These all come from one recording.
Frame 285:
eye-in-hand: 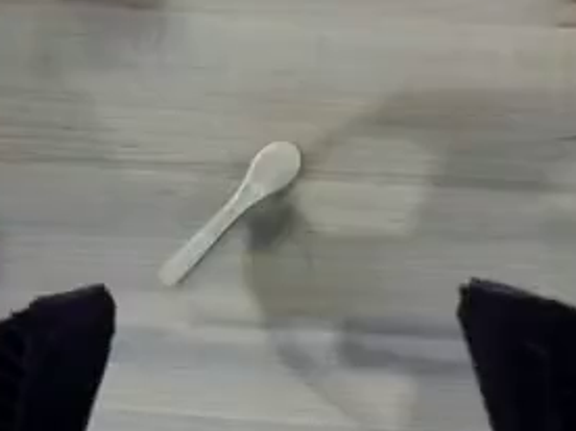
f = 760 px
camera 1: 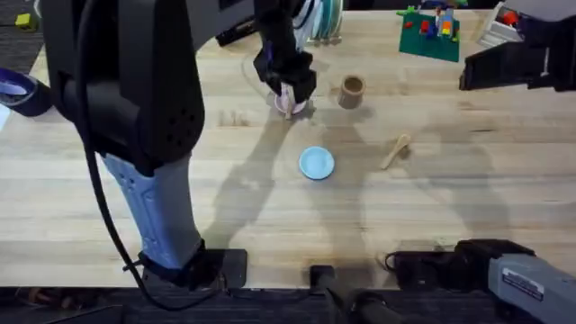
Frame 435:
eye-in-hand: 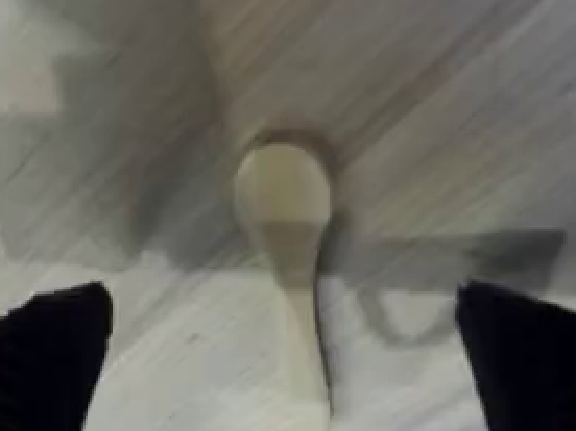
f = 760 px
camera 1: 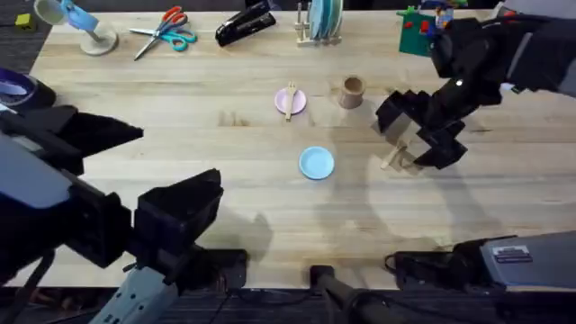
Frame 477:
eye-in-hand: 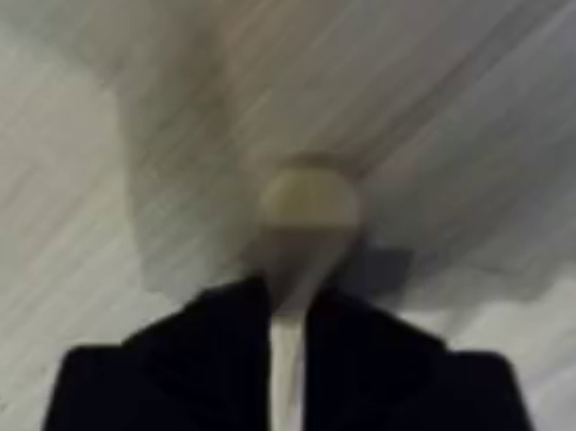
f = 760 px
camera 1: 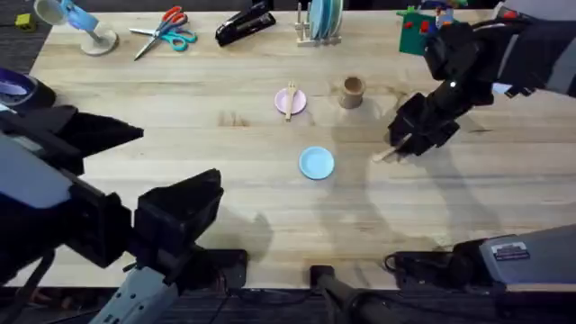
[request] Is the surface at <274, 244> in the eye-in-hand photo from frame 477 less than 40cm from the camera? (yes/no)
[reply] Yes
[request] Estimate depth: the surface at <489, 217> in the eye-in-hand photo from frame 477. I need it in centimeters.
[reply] 18.7cm
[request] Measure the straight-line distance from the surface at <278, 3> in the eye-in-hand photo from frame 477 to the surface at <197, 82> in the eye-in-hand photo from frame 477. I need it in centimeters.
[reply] 2.5cm
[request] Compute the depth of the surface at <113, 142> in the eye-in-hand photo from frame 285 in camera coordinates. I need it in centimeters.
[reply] 44.2cm
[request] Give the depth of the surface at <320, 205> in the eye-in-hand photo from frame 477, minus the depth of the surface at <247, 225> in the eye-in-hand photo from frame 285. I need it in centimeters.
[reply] -25.9cm
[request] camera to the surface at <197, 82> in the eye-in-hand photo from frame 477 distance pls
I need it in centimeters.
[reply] 16.9cm
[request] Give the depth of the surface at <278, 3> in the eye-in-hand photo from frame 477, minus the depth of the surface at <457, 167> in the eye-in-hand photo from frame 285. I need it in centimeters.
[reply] -27.7cm
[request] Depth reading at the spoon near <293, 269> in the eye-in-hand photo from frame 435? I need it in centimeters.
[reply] 20.9cm
